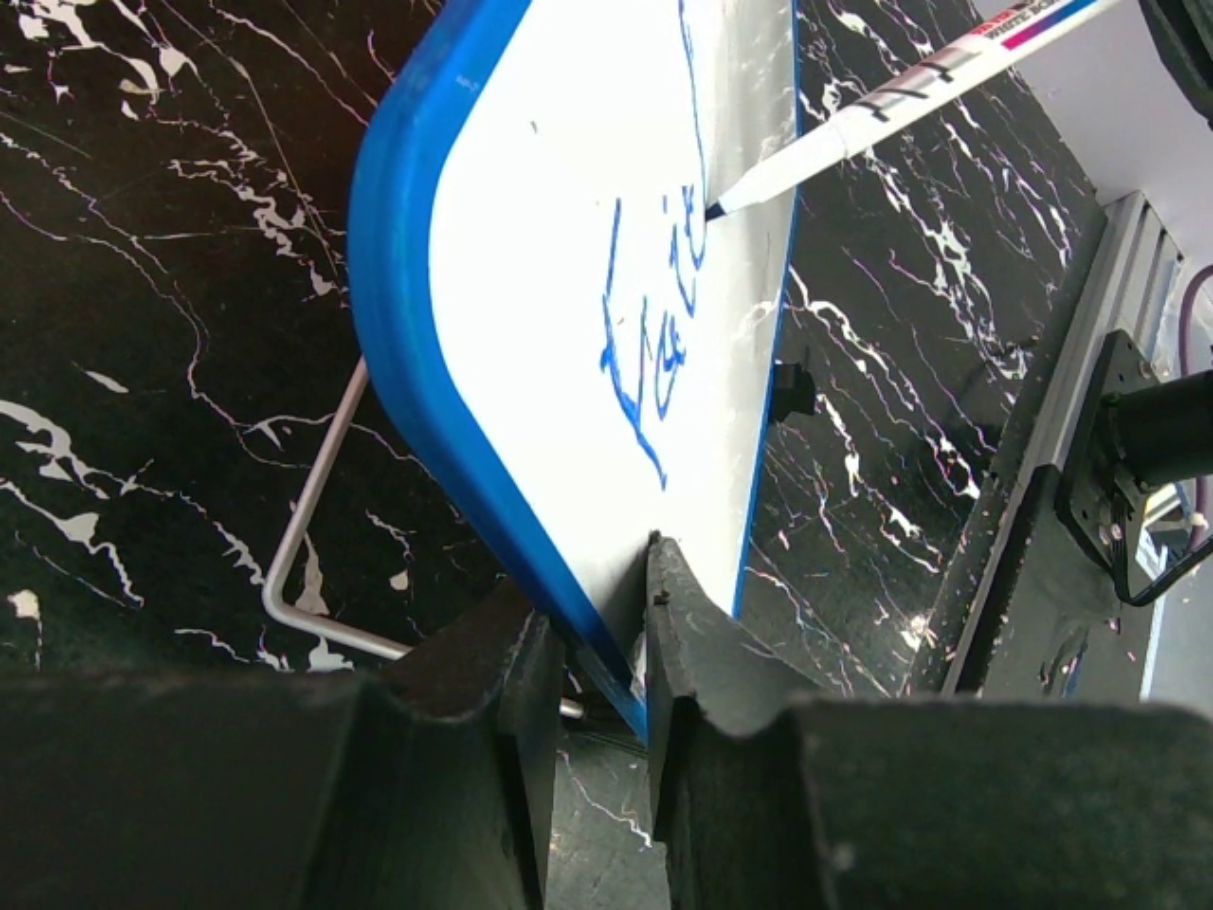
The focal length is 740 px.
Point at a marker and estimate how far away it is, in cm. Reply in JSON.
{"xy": [891, 112], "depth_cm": 15.9}
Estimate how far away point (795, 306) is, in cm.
35.9
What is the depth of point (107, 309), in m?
0.20
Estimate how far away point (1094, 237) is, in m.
0.59
